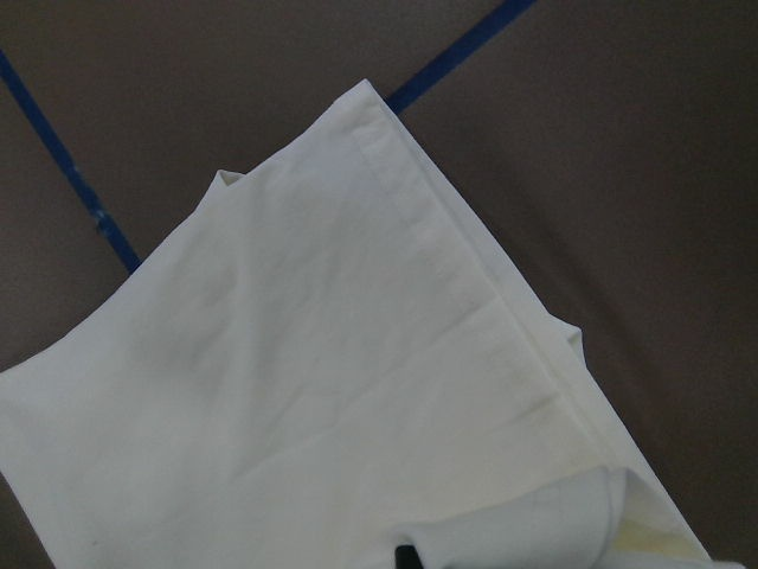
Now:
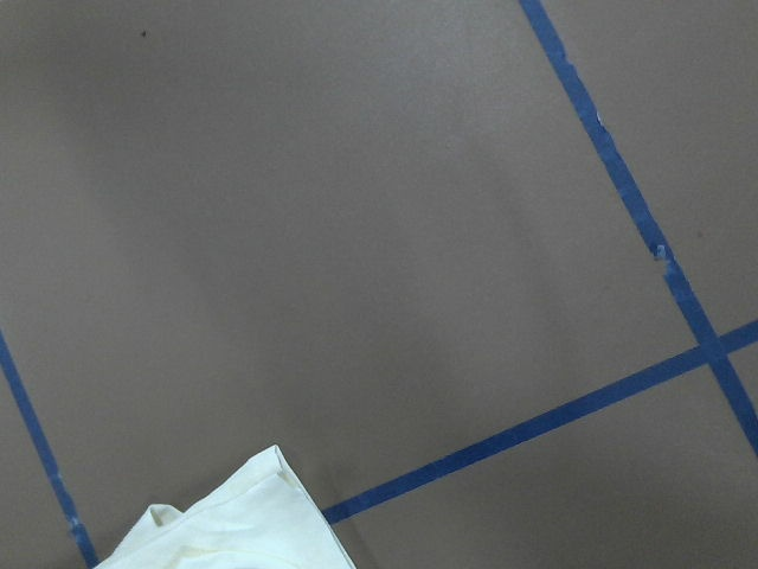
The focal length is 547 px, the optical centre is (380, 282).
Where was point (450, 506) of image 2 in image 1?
[520, 62]
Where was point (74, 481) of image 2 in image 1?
[91, 173]
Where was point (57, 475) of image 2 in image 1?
[73, 169]
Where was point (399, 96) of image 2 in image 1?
out of view
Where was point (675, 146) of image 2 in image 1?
out of view
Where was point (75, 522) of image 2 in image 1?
[100, 215]
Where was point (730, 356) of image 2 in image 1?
out of view
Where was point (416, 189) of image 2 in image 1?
out of view
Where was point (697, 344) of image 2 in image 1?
out of view
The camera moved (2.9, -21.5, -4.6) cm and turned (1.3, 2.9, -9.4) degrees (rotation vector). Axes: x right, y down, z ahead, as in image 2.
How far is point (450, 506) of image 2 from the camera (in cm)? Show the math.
Same point in image 1: (520, 62)
Lens distortion: small
With the camera's turn undone = (520, 62) rotated by (-1.3, -2.9, 9.4) degrees = (522, 102)
Shift in y = 102 - 506 = -404 px
Pixels from centre = 102 - 282 = -180 px
Depth = (focal length * move down - pixels from centre * move ahead) / shift = (547 * (-21.5) - (-180) * (-4.6)) / (-404) = (-11760.5 - 828) / (-404) = -12588.5 / (-404) = 31.2 cm
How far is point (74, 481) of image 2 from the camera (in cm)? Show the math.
Same point in image 1: (91, 173)
Lens distortion: small
With the camera's turn undone = (91, 173) rotated by (-1.3, -2.9, 9.4) degrees = (78, 134)
Shift in y = 134 - 481 = -347 px
Pixels from centre = 134 - 282 = -148 px
Depth = (focal length * move down - pixels from centre * move ahead) / shift = (547 * (-21.5) - (-148) * (-4.6)) / (-347) = (-11760.5 - 680.8) / (-347) = -12441.3 / (-347) = 35.9 cm
